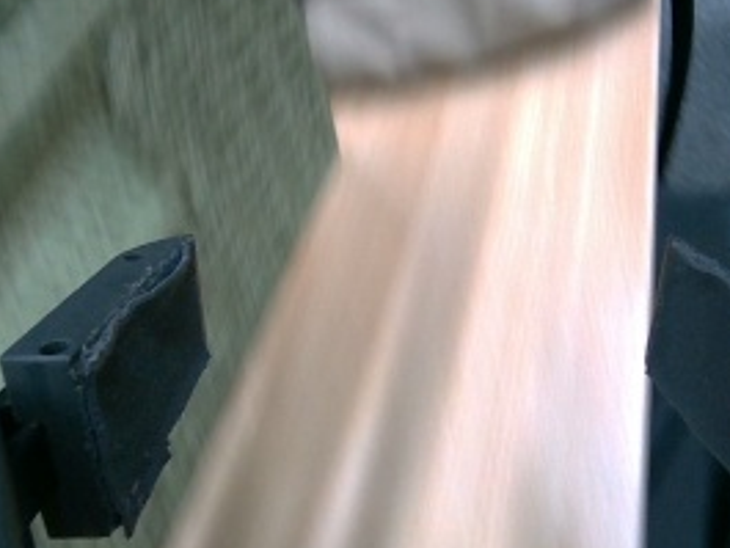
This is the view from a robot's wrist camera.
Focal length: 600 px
Depth-wise, the spot at pixel (621, 45) or the spot at pixel (544, 282): which comes first?
(1) the spot at pixel (621, 45) (2) the spot at pixel (544, 282)
2
Need depth of the spot at pixel (348, 425) from the camera.
(1) 52.9 centimeters (2) 30.8 centimeters (3) 10.4 centimeters (4) 17.9 centimeters
4
Where along the depth axis is the spot at pixel (703, 345), counting from the camera?
(1) 2.8 centimeters (2) 4.8 centimeters (3) 1.7 centimeters (4) 8.1 centimeters
4
Distance of the spot at pixel (373, 296) from the lens?
(1) 20.2 centimeters (2) 14.1 centimeters
1
